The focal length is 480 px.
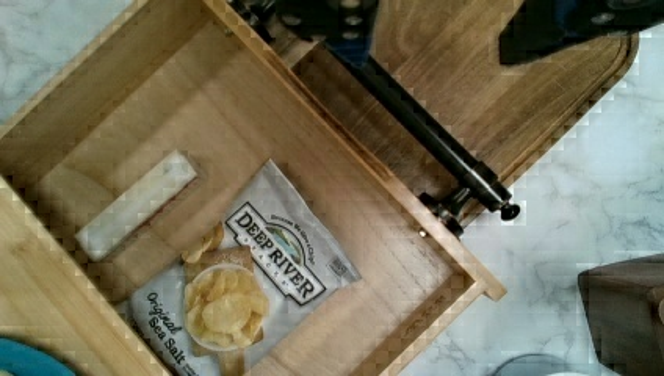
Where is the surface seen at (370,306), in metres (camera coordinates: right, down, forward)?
(0.027, 0.110, 0.431)

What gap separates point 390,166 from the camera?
45.4 cm

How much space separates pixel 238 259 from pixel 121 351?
11.2 centimetres

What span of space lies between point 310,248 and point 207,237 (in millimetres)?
91

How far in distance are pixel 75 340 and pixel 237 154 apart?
200 millimetres

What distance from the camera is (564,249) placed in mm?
448

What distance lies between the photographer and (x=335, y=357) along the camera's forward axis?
42.9 cm

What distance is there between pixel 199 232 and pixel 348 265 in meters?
0.143

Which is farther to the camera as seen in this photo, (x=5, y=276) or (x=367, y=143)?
(x=367, y=143)

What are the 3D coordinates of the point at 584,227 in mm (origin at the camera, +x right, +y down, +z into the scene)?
(227, 42, 448)

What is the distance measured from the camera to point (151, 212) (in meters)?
0.423

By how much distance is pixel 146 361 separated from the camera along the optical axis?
332 mm

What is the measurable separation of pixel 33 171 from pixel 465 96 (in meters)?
0.410

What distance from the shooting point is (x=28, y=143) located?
42.5 cm

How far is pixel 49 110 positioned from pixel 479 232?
39.8cm

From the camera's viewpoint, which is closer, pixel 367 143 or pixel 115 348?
pixel 115 348

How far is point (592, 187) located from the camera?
45.0cm

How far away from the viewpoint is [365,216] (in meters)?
0.441

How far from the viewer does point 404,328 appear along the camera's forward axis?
1.385 ft

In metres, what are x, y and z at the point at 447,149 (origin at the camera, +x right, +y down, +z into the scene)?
(0.085, -0.026, 0.382)
